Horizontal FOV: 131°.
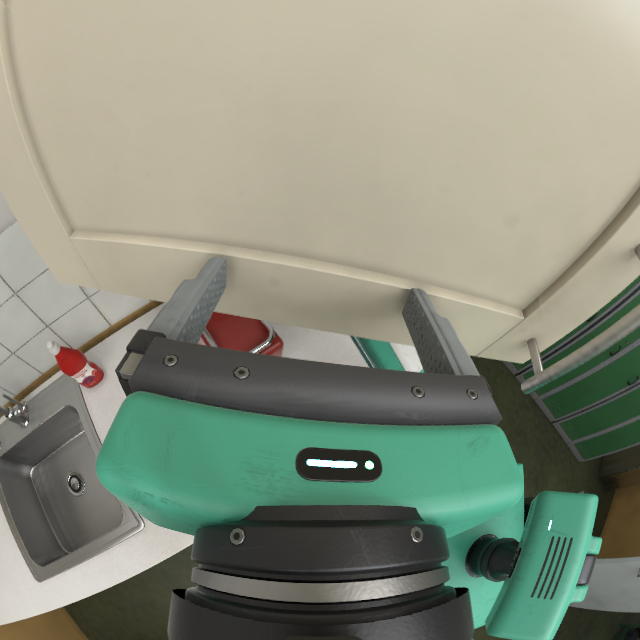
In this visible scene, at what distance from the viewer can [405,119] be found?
3.47 inches

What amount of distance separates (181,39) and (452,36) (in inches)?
4.00

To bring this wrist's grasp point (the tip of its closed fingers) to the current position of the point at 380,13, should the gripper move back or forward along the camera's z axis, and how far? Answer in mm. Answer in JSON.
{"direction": "back", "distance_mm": 112}

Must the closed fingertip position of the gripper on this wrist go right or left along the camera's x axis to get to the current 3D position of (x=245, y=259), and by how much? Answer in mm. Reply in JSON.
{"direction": "left", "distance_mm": 44}

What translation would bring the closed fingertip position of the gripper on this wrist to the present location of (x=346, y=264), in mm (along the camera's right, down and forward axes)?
(17, -14, 2)

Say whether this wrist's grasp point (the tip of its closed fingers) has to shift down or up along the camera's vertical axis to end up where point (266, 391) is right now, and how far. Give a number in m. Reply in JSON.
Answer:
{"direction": "down", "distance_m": 0.038}

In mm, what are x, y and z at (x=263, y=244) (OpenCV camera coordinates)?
(-33, -45, 158)

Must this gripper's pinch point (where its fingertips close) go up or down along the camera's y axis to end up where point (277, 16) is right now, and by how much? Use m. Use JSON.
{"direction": "up", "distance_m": 0.087}

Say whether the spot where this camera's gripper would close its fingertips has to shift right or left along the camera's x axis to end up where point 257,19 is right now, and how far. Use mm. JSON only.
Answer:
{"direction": "left", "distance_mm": 22}

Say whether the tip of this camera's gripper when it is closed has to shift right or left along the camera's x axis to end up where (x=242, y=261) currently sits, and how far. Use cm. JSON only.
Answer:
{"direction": "left", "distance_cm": 4.6}

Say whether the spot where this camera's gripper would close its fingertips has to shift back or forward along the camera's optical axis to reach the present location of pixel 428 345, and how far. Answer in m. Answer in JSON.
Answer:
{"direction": "back", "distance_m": 0.030}

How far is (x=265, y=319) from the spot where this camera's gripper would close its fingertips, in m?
0.07

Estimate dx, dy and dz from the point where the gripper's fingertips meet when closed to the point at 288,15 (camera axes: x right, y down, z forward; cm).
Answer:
(-1.0, -8.7, -10.9)

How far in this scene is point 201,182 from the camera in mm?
122

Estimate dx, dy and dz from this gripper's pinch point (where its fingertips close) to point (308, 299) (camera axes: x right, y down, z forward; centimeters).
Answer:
(-0.7, 0.6, 2.4)

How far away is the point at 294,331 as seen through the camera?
79.8 centimetres

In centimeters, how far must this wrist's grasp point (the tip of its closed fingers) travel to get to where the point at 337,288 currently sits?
1.6

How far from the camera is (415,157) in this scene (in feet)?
0.34
